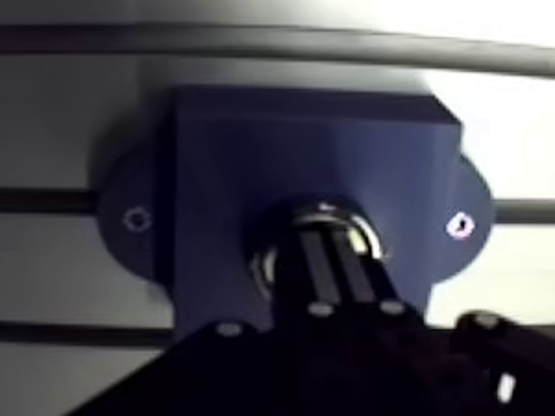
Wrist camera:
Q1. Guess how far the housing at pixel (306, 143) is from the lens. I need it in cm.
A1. about 17.9cm

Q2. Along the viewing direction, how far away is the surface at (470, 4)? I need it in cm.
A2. about 19.0cm

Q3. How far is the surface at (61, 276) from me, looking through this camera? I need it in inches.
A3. about 8.5in

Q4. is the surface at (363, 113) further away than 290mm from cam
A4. no

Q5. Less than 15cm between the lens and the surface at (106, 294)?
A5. no

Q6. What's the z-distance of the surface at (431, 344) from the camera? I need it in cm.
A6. about 12.5cm

